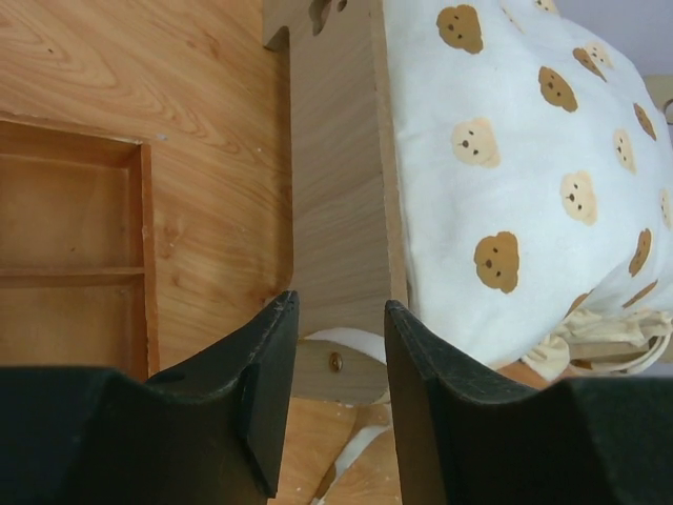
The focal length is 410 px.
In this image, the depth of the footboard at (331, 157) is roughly 0.284 meters.
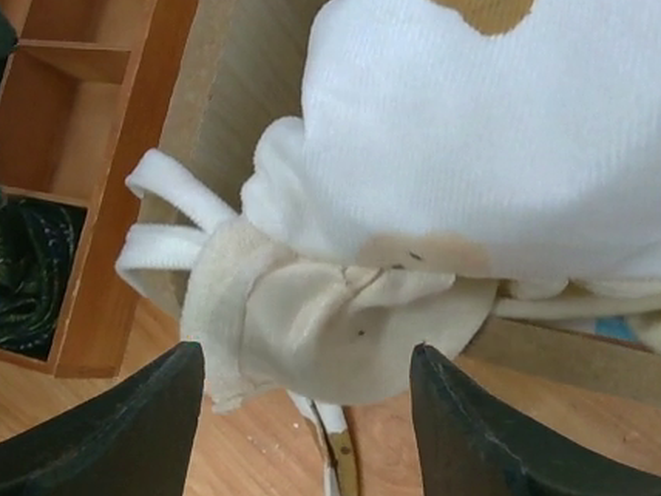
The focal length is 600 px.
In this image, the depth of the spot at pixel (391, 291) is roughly 0.146 meters.
